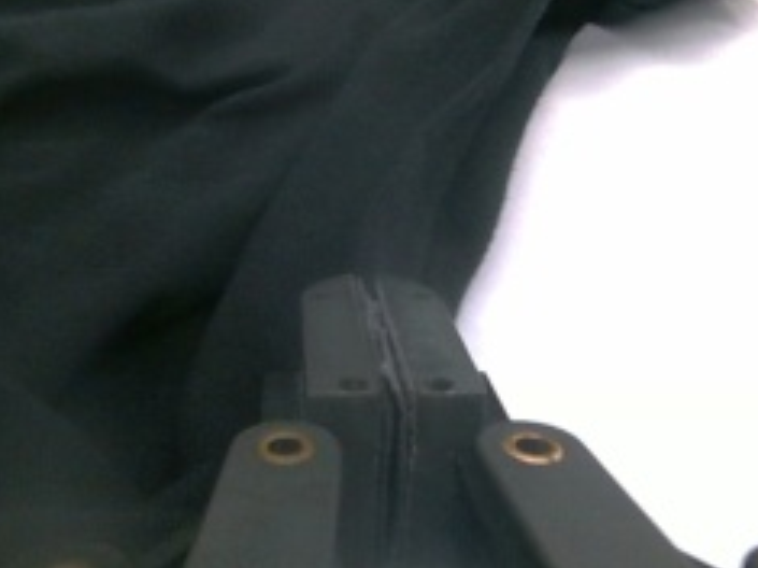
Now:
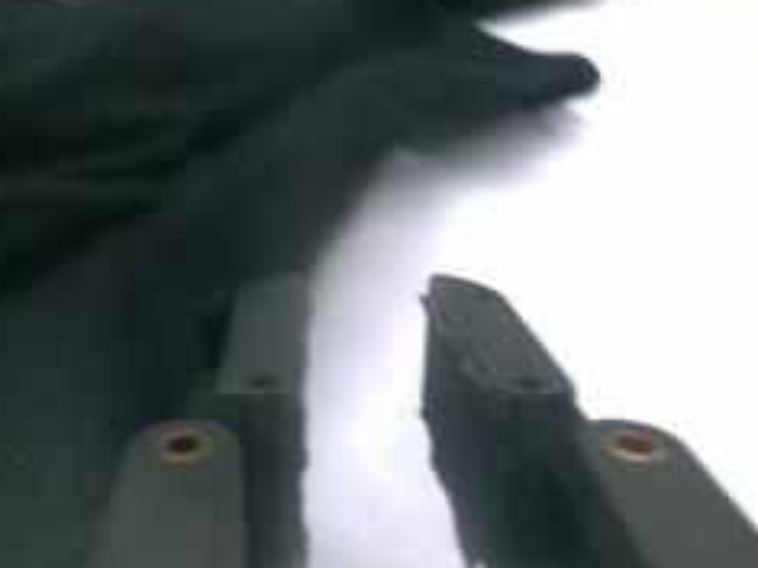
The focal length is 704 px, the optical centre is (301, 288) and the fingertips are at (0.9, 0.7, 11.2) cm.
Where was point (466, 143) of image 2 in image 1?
[658, 21]
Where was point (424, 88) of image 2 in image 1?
out of view
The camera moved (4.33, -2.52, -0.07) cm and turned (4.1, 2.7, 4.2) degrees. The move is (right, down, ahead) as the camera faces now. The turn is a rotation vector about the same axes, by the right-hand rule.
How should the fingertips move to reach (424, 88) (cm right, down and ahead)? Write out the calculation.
In image 1: out of view, so can't triangulate
Depth ≈ 21.3 cm
Right of the camera = (x − centre x) × depth / focal length = (424 − 301) × 21.3 / 704 = 3.7 cm
Down from the camera = (y − centre y) × depth / focal length = (88 − 288) × 21.3 / 704 = -6.1 cm
Offset = (right, down, depth) − fingertips = (3.7, -6.1, 21.3) − (0.9, 0.7, 11.2) = (2.8, -6.8, 10.1) cm
Between the fingers? no
